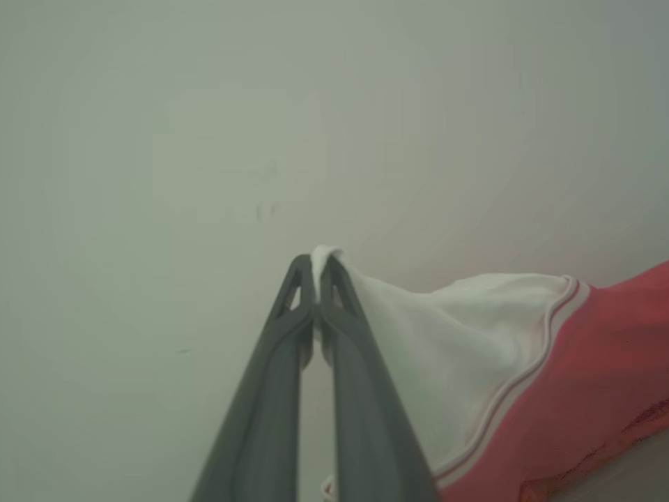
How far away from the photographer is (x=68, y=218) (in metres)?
0.269

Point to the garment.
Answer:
(623, 362)

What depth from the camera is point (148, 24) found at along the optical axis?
243mm

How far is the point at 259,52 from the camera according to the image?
25.9 cm

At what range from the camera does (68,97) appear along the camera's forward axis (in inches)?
9.68

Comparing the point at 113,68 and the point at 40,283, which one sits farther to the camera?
the point at 40,283

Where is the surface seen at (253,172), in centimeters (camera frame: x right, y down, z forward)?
(-6.9, -6.8, 29.0)

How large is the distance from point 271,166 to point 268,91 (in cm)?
6.0

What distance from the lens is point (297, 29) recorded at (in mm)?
259

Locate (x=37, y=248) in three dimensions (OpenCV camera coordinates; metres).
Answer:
(-0.245, -0.002, 0.271)

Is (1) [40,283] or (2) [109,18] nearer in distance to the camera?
(2) [109,18]

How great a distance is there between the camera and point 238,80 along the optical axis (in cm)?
26.2

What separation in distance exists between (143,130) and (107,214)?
75 mm

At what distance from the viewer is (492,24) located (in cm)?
28.0

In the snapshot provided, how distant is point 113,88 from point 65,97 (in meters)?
0.037

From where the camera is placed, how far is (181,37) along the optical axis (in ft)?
0.814

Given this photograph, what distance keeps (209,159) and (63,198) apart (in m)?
0.120
